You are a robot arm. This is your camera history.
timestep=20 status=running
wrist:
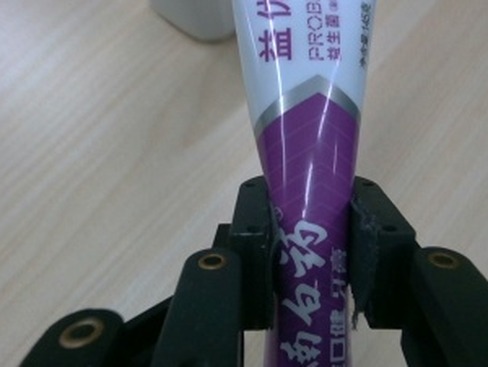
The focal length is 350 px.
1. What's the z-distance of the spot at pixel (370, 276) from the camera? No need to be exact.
Somewhere near 3 in.
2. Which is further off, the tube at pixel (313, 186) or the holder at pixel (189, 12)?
Probably the holder.
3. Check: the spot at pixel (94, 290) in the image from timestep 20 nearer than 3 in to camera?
No.
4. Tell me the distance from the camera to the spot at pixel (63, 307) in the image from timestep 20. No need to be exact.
That's 7 in.
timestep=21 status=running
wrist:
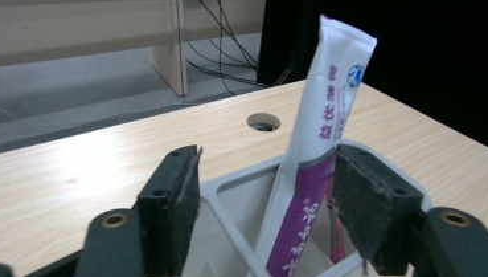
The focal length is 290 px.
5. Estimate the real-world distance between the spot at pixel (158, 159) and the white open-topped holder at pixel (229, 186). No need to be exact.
Roughly 8 in.
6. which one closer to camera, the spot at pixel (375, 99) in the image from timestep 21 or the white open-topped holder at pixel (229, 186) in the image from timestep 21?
That's the white open-topped holder at pixel (229, 186) in the image from timestep 21.
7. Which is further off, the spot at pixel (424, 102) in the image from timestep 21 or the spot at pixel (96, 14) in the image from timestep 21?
It would be the spot at pixel (96, 14) in the image from timestep 21.
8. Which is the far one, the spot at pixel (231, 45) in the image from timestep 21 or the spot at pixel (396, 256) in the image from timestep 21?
the spot at pixel (231, 45) in the image from timestep 21
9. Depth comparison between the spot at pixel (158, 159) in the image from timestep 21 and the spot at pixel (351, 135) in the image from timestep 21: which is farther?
Farther: the spot at pixel (351, 135) in the image from timestep 21
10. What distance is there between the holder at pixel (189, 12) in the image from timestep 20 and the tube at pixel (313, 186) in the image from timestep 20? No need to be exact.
The distance is about 6 in.
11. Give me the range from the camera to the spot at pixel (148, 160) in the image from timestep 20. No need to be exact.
8 in, roughly.
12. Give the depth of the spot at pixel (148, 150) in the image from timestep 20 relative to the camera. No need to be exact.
Looks like 8 in.
